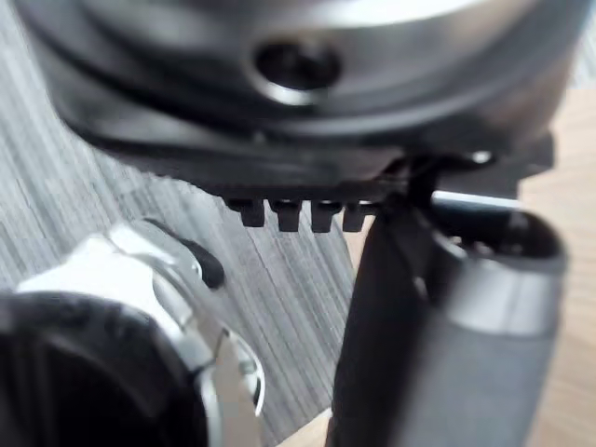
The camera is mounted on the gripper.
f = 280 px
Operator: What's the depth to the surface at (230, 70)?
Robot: about 4.2 cm
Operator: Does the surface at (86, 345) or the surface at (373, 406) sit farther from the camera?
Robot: the surface at (86, 345)
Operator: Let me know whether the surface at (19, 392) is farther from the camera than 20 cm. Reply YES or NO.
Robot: NO
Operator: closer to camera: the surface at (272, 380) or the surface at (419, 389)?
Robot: the surface at (419, 389)
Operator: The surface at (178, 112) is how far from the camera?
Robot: about 4.5 cm
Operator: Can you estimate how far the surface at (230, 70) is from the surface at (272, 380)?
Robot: about 73.0 cm
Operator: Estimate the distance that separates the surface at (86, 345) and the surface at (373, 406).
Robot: about 10.1 cm
